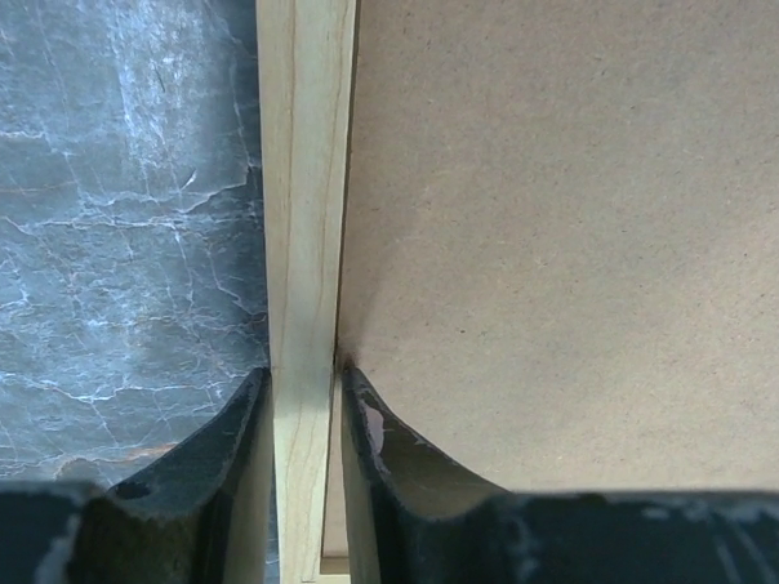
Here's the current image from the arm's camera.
**Question:** What's the approach-axis offset to the wood strip at x=303, y=29 from the fingertips in meters? Reply in plain English.
**Answer:** Only counting the approach direction, the wood strip at x=303, y=29 is forward of the fingertip plane by 0.017 m.

**Question:** Sideways adjustment for the brown backing board at x=596, y=289 in meters? Reply in plain English.
**Answer:** The TCP must translate sideways to align with the brown backing board at x=596, y=289, by 0.072 m right.

**Question:** What's the distance from my viewpoint to the brown backing board at x=596, y=289 in meters? Reply in plain English.
**Answer:** The distance between the lens and the brown backing board at x=596, y=289 is 0.138 m.

